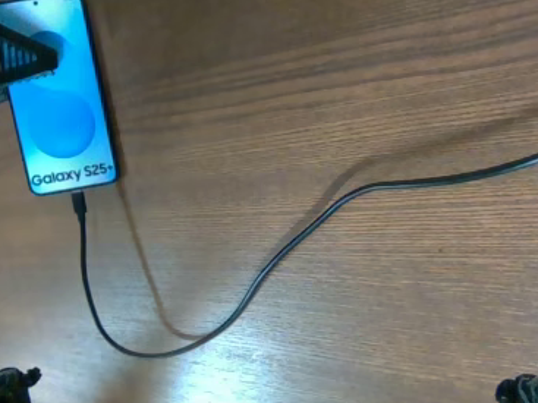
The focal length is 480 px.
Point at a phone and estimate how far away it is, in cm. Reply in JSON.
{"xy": [57, 101], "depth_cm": 39.4}
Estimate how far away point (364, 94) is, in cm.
28.2
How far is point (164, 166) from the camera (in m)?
0.380
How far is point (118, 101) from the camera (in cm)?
39.7
